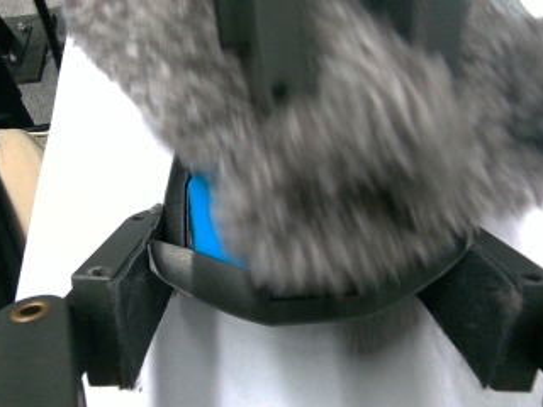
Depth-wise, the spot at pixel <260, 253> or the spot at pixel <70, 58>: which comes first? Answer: spot at pixel <260, 253>
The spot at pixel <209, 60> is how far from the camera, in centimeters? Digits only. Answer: 6.8
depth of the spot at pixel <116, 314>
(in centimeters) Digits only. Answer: 6.5
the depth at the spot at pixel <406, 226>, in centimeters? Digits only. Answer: 7.1
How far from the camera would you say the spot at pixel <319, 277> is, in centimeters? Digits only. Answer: 7.0
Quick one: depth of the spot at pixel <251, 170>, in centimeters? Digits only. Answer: 6.7
